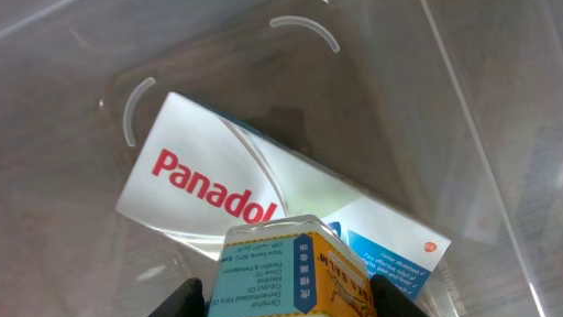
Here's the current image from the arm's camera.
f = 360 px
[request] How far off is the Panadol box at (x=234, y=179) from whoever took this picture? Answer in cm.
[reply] ~13.3 centimetres
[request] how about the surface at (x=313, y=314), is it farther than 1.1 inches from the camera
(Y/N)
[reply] Y
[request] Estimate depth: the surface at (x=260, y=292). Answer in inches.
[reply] ~2.8 inches
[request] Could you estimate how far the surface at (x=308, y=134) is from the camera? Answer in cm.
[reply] ~16.1 centimetres
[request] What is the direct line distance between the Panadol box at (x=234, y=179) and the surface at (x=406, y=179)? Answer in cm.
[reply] ~8.1 centimetres
